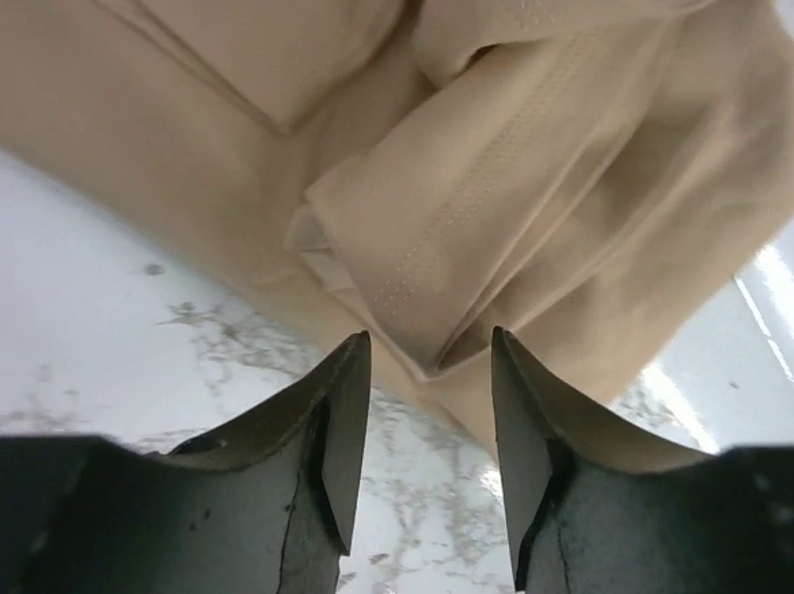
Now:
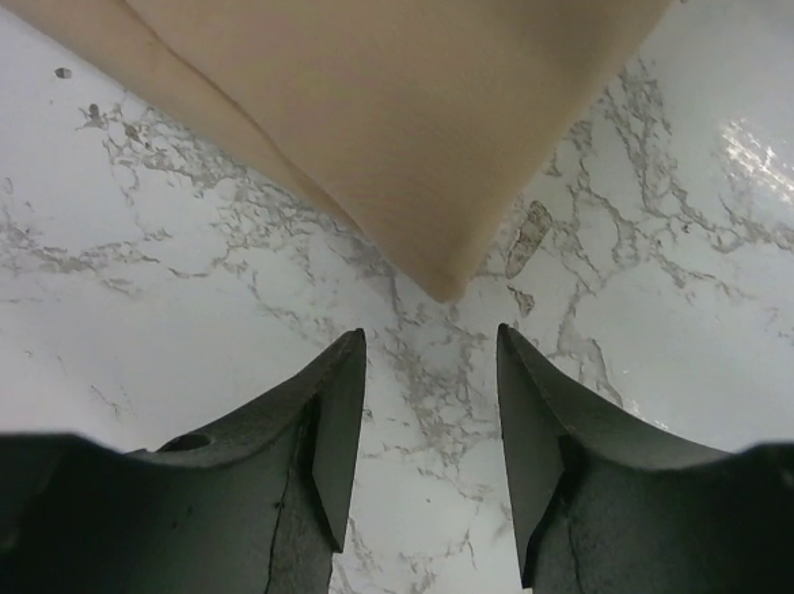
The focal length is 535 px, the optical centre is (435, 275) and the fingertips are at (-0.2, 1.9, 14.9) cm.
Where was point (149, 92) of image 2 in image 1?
[261, 300]
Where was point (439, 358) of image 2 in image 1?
[478, 498]
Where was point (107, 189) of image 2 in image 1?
[190, 379]
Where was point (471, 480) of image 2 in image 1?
[482, 572]
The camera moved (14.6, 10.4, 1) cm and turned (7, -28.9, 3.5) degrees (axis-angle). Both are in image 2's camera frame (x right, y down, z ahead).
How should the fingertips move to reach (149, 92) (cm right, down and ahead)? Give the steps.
In image 1: (261, 300)
Lens distortion: small
Corrected for the turn = (261, 300) rotated by (-7, 28.9, -3.5) degrees = (541, 368)
Shift in x = 541 - 149 = 392 px
Pixels from centre = 541 - 435 = 106 px
Depth = (focal length × move right - pixels from centre × move ahead) / shift = (535 × 14.6 - 106 × 1) / 392 = (7811 - 106) / 392 = 7705 / 392 = 19.7 cm
Right of the camera ≈ -10.7 cm
Down from the camera ≈ -6.8 cm
Offset = (right, down, depth) - fingertips = (-10.7, -6.8, 19.7) - (-0.2, 1.9, 14.9) = (-10.5, -8.7, 4.8) cm
Is that point where the fingertips would close? no
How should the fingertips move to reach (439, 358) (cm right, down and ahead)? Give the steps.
In image 1: (478, 498)
Lens distortion: small
Corrected for the turn = (478, 498) rotated by (-7, 28.9, -3.5) degrees = (827, 625)
Shift in x = 827 - 439 = 388 px
Pixels from centre = 827 - 435 = 392 px
Depth = (focal length × move right - pixels from centre × move ahead) / shift = (535 × 14.6 - 392 × 1) / 388 = (7811 - 392) / 388 = 7419 / 388 = 19.1 cm
Right of the camera = (x - centre x) × depth / focal length = (439 - 435) × 19.1 / 535 = 0.1 cm
Down from the camera = (y - centre y) × depth / focal length = (358 - 275) × 19.1 / 535 = 3.0 cm
Offset = (right, down, depth) - fingertips = (0.1, 3.0, 19.1) - (-0.2, 1.9, 14.9) = (0.3, 1.1, 4.2) cm
Is that point where the fingertips would close? no
